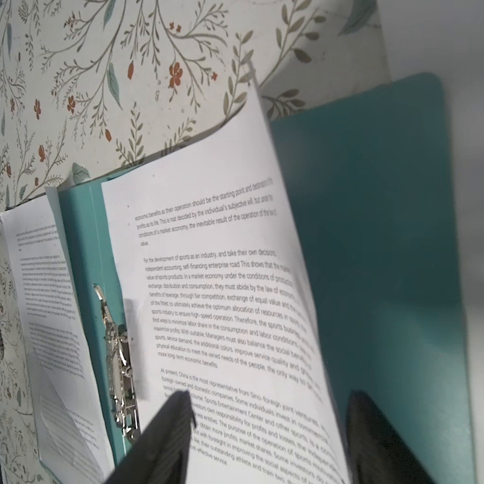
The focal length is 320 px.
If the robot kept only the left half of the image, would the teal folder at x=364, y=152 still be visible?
no

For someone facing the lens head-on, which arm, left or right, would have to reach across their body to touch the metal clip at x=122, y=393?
left

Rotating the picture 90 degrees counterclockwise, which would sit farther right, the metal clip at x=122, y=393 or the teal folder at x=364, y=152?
the metal clip

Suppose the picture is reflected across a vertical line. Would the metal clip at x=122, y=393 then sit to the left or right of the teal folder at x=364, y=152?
right

